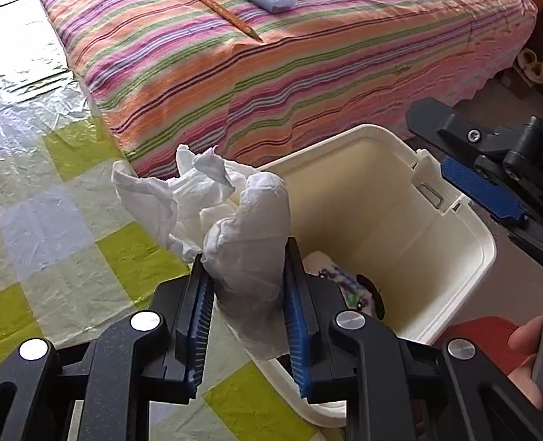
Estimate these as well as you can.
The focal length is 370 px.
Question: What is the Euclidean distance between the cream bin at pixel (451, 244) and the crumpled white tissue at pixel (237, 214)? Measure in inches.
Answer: Around 10.5 in, point to point.

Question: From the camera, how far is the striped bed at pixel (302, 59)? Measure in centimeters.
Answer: Roughly 41.2 cm from the viewpoint.

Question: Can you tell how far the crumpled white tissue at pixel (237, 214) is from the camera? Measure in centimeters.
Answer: I'd say 10.2 cm.

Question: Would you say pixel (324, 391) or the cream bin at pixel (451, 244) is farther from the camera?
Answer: The cream bin at pixel (451, 244) is further.

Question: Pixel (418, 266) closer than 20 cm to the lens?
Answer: Nope

